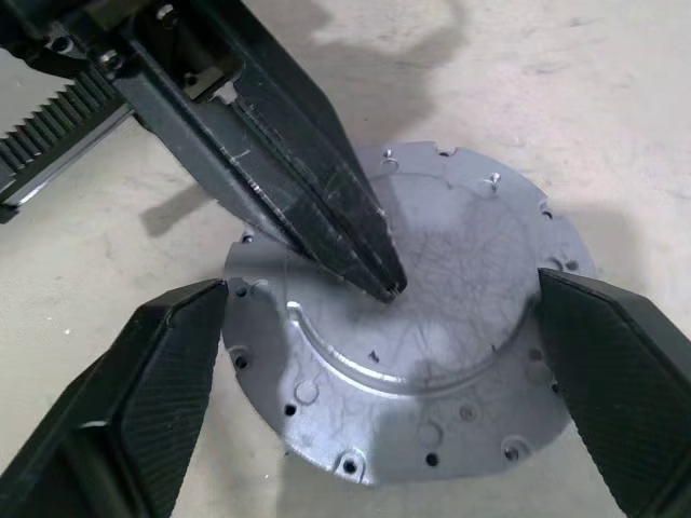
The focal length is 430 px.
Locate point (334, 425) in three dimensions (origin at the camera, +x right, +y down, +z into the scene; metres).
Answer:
(-0.002, 0.035, 0.089)

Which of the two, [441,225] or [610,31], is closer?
[441,225]

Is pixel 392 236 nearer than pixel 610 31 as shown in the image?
Yes

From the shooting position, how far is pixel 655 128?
16.1 cm

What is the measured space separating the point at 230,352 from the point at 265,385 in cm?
1.1

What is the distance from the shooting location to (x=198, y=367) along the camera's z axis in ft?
0.268

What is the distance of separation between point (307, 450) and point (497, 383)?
4.3 centimetres

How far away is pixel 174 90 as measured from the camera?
0.081m

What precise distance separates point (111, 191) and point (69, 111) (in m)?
0.068

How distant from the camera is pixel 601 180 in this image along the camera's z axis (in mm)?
150

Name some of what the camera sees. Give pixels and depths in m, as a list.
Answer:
- lid [464,269]: 0.100 m

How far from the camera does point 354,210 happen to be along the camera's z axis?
0.089 metres

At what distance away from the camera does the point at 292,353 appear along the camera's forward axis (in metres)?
0.095

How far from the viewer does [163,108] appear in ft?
0.271

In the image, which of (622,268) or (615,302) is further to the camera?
(622,268)

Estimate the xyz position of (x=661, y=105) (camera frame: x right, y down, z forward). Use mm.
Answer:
(126, -61, 166)

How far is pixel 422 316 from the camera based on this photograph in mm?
94

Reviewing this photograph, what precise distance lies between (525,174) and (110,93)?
5.20 inches
